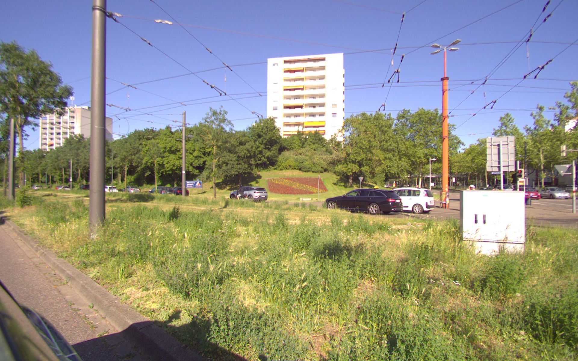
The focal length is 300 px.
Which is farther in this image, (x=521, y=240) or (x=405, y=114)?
(x=405, y=114)

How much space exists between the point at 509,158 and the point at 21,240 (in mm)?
35551

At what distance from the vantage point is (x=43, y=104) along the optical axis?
17.0 meters

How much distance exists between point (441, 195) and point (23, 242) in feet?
63.8

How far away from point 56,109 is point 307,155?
42531 millimetres

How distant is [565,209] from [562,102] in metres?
23.0

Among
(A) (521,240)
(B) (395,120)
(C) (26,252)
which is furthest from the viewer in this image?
(B) (395,120)

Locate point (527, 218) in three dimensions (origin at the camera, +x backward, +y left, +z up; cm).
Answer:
(-623, -505, -79)

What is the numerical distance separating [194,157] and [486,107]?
47265mm

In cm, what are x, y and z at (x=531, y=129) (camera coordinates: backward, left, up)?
(-4526, -3716, 727)

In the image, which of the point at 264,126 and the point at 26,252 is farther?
the point at 264,126

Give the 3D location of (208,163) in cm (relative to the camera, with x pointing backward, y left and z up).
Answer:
(-5472, 1383, 286)

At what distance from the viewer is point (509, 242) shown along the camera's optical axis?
20.7 ft

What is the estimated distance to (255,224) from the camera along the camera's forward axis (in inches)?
417

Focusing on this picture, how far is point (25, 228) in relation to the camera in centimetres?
900

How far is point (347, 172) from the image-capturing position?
44371mm

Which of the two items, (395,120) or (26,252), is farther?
(395,120)

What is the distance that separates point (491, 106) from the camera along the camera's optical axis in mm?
14702

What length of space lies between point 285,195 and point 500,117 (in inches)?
1694

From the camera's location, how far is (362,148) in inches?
1816

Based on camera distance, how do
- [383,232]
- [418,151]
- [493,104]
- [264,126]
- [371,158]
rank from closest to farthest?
[383,232]
[493,104]
[371,158]
[264,126]
[418,151]

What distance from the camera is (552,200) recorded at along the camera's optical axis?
3303cm

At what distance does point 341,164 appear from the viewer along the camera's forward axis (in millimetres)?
46506
